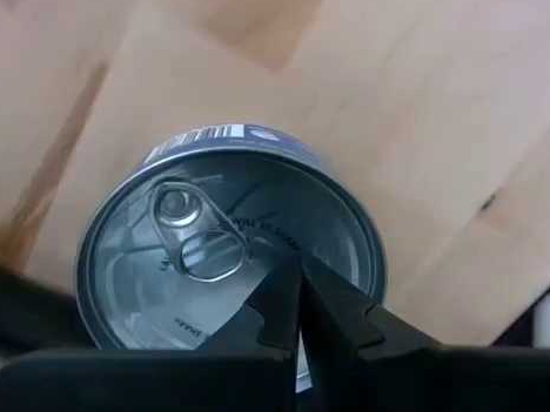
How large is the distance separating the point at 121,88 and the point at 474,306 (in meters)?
0.147

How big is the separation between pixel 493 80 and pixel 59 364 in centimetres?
12.7

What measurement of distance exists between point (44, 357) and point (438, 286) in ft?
0.453

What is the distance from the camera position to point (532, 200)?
0.428 ft

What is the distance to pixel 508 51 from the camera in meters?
0.110

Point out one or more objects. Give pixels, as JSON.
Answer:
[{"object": "tin", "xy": [229, 247]}]

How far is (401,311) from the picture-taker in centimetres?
14.7

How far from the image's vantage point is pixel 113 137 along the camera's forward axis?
0.114 meters

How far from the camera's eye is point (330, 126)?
0.116 m

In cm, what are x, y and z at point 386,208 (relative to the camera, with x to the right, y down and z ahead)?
(3.7, 0.1, 12.9)

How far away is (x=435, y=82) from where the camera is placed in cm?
11.3

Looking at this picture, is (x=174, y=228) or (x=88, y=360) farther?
(x=174, y=228)

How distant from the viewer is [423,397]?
0.130 ft

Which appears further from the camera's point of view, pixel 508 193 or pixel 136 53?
pixel 508 193

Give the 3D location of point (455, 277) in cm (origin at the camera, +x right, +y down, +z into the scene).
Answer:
(6.7, 2.7, 14.2)

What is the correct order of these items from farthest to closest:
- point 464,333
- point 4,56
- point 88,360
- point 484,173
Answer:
point 464,333, point 484,173, point 4,56, point 88,360

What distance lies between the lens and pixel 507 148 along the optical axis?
4.82 inches
